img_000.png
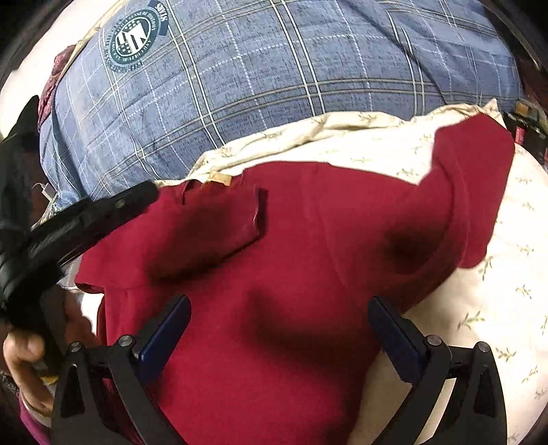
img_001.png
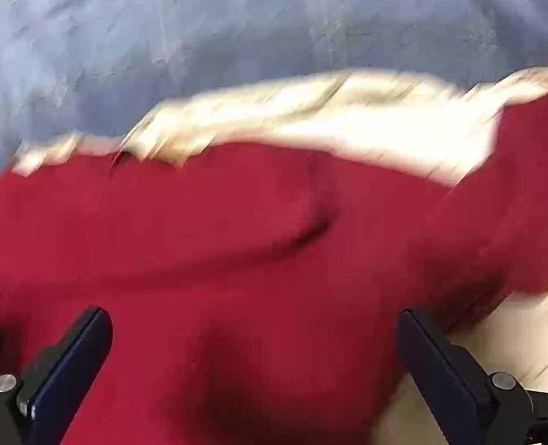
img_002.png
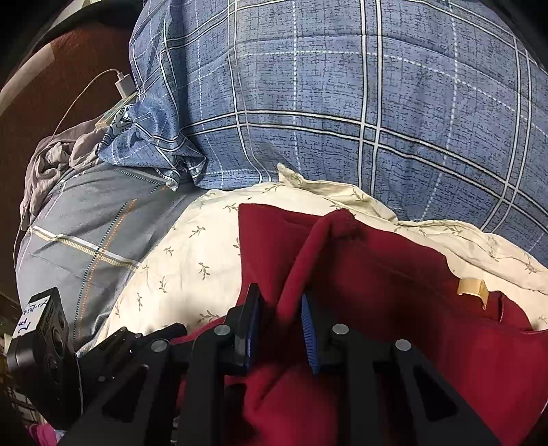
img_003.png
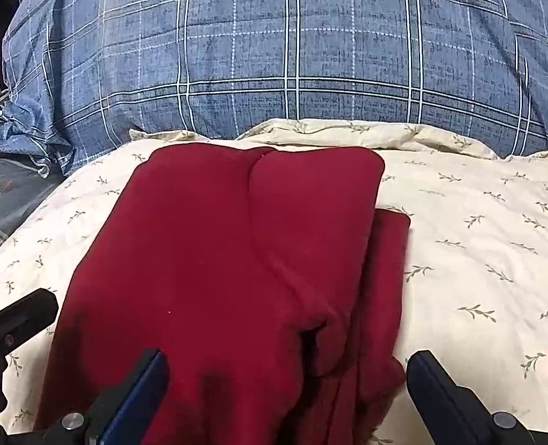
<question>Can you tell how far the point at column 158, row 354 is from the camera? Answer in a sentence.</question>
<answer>The image puts the point at column 158, row 354 at a depth of 9.8cm.</answer>
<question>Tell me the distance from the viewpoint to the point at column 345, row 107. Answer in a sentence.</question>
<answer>From where the picture was taken, the point at column 345, row 107 is about 38.5cm away.</answer>
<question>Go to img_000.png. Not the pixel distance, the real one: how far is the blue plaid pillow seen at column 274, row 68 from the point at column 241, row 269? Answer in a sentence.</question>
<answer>A straight line from the blue plaid pillow seen at column 274, row 68 to the point at column 241, row 269 would be 25.0cm long.</answer>
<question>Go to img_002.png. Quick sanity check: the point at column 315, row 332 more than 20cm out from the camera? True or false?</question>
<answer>False.</answer>
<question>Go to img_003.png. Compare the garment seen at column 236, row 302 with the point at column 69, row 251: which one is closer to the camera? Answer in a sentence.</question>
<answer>Looking at the garment seen at column 236, row 302 and the point at column 69, row 251, the camera sits closer to the garment seen at column 236, row 302.</answer>
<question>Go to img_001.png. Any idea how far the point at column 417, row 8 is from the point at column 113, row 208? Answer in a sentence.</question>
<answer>A straight line from the point at column 417, row 8 to the point at column 113, row 208 would be 30.8cm long.</answer>
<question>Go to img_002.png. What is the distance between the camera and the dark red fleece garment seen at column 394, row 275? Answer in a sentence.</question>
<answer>Measured from the camera, the dark red fleece garment seen at column 394, row 275 is 12.2cm away.</answer>
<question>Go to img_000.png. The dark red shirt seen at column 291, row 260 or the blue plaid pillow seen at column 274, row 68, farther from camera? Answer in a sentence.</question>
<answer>Seen from the camera, of the dark red shirt seen at column 291, row 260 and the blue plaid pillow seen at column 274, row 68 the further one is the blue plaid pillow.</answer>
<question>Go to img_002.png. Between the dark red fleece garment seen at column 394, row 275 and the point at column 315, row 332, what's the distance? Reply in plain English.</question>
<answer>Straight-line distance, the dark red fleece garment seen at column 394, row 275 to the point at column 315, row 332: 7.9cm.</answer>
